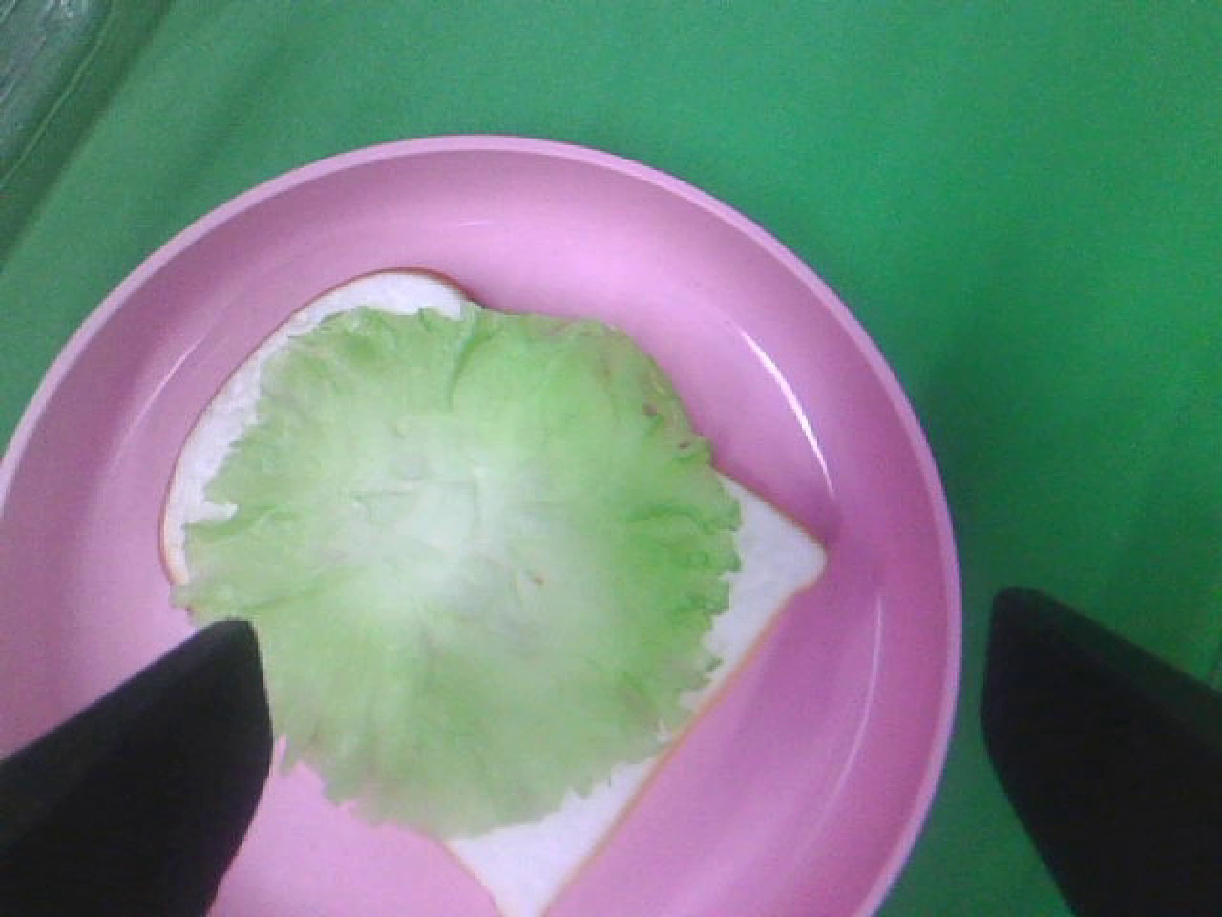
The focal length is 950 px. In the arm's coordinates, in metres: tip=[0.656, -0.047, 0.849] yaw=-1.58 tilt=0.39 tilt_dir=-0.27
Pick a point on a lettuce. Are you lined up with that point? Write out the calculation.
Lettuce: at (466, 574)
Where the gripper would land: (557, 570)
Gap right in the image ≈ -0.020 m
Gap up in the image ≈ -0.001 m
Image right, in the arm's axes = (cos(yaw), sin(yaw)) = (cos(-1.58), sin(-1.58)) = (-0.009, -1.000)
Image up, in the arm's axes = (-sin(yaw), cos(yaw)) = (1.000, -0.009)
Move = gap right * image right + gap up * image up = -0.020 * (-0.009, -1.000) + (-0.001) * (1.000, -0.009) = (-0.001, 0.020) m
Target = tip + move = (0.656, -0.047) + (-0.001, 0.020) = (0.655, -0.027) m
Length of the move = sqrt((-0.001)^2 + 0.020^2) = 0.02002 m
Lined up (within 0.02 m)? 0.02002 >= 0.02, so no
